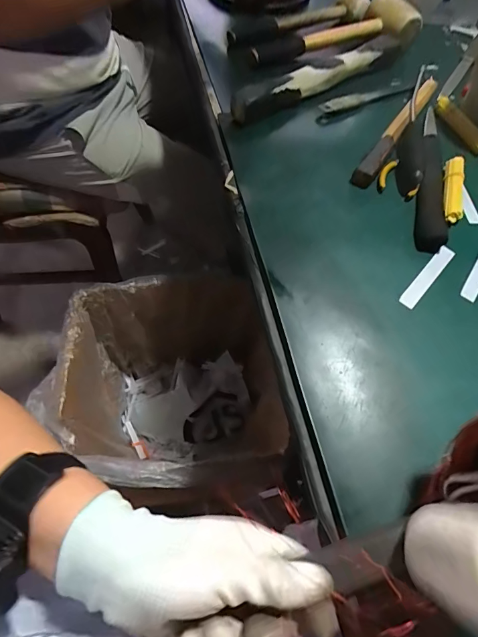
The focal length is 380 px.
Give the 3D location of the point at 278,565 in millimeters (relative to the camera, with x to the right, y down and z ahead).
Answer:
(23, 143, 219)

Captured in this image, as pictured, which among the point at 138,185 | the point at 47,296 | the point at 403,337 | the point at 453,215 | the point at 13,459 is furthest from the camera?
the point at 47,296

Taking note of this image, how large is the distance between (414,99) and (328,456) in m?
0.491

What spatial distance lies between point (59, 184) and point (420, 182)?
61.9 centimetres

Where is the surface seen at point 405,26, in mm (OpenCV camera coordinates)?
(253, -445, 575)

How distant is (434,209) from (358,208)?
8.1 centimetres

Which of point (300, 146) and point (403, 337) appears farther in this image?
point (300, 146)

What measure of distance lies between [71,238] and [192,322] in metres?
0.322

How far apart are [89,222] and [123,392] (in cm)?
40.1

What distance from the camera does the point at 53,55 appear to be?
1.733 ft

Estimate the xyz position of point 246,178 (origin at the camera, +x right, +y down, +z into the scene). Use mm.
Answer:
(8, -165, 448)

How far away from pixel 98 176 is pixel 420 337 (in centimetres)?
61.6

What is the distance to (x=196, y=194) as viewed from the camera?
899 millimetres

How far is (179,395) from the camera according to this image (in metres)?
0.832

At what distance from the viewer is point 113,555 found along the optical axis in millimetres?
208

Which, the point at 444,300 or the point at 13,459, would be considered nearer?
the point at 13,459

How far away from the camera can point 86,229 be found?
796 millimetres

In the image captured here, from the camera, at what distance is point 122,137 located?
2.240ft

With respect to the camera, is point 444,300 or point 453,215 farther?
point 453,215

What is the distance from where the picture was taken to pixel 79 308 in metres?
0.687

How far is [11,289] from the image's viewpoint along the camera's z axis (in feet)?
3.188

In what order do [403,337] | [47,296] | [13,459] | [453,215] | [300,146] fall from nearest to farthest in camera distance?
[13,459] < [403,337] < [453,215] < [300,146] < [47,296]

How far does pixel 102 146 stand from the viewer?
2.128 feet
